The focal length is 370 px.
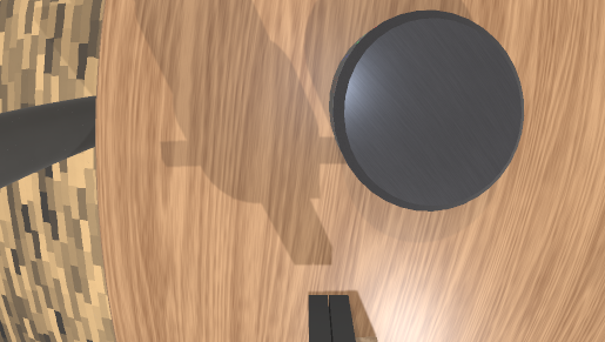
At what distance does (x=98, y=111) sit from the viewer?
0.17 metres

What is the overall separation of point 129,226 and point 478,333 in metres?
0.23

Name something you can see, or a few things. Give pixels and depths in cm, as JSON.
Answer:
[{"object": "can", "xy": [427, 109], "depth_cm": 14.0}]

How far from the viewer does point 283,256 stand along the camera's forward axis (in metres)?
0.19

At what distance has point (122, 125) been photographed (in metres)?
0.18

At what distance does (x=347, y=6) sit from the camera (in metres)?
0.16

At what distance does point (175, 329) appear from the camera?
20.8 cm

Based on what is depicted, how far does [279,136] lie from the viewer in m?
0.18

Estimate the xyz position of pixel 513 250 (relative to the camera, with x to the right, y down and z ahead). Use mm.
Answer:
(125, 45, 193)

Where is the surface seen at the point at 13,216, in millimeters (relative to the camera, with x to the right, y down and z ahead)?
(-1013, 128, 1028)

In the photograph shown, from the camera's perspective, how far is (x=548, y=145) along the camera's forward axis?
0.18 metres

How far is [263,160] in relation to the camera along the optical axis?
18.2cm

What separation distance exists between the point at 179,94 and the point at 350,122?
87mm
